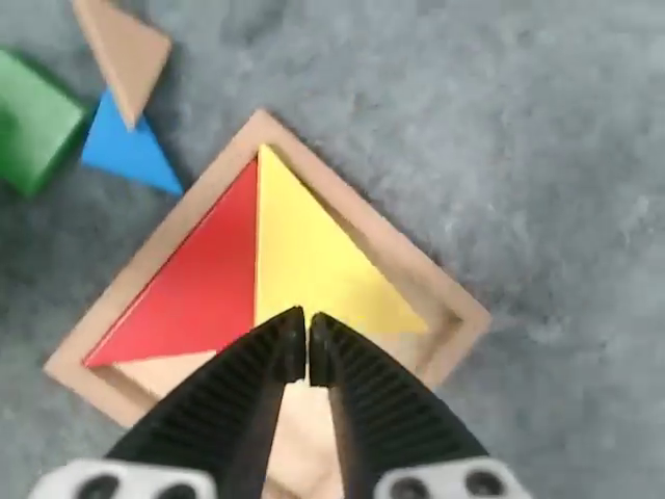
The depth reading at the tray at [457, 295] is 19 cm.
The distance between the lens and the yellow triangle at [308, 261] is 19 cm.
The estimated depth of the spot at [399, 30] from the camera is 18 cm.
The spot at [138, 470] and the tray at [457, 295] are 14 cm apart.
